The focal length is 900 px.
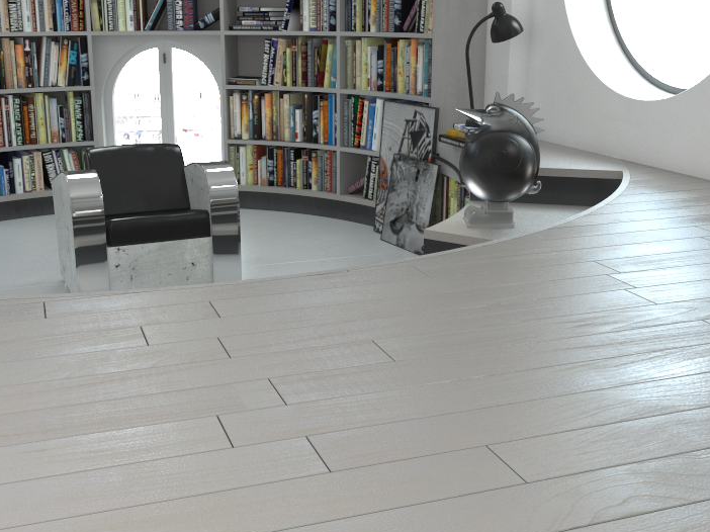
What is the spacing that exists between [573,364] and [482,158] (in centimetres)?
189

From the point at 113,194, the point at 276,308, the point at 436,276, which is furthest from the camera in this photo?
the point at 113,194

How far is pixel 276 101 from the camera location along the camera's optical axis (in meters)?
6.30

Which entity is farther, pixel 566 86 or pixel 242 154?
pixel 242 154

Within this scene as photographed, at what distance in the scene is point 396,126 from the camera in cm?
560

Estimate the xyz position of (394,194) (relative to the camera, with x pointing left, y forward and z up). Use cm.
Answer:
(-25, 557, 44)

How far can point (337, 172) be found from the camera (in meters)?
6.17

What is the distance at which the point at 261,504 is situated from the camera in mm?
1330

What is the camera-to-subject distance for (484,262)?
8.56ft

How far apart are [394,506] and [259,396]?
0.45 metres

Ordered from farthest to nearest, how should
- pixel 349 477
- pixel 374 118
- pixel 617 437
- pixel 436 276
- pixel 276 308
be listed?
1. pixel 374 118
2. pixel 436 276
3. pixel 276 308
4. pixel 617 437
5. pixel 349 477

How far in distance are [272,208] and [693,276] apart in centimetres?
433

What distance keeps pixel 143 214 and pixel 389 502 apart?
3.28 m

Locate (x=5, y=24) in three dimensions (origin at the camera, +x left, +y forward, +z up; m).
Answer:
(2.37, 5.94, 1.63)

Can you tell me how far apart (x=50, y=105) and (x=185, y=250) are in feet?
8.06

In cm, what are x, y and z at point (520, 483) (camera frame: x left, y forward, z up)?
(-25, 140, -33)

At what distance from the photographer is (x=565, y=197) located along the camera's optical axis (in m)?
4.21

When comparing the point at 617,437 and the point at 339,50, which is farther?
the point at 339,50

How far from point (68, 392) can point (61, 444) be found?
0.22 m

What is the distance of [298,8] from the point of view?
6196 mm

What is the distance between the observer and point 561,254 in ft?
8.86

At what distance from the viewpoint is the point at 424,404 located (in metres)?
1.67
